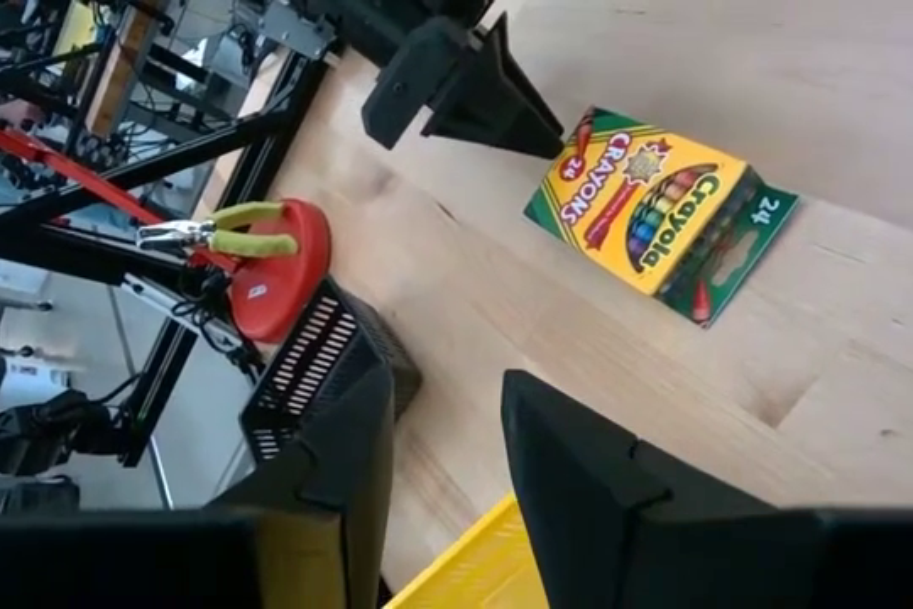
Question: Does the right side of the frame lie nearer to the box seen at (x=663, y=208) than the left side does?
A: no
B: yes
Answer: B: yes

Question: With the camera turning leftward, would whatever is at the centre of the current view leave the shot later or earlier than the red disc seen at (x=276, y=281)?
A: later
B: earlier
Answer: B: earlier

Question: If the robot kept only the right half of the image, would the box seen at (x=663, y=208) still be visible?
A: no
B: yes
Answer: B: yes

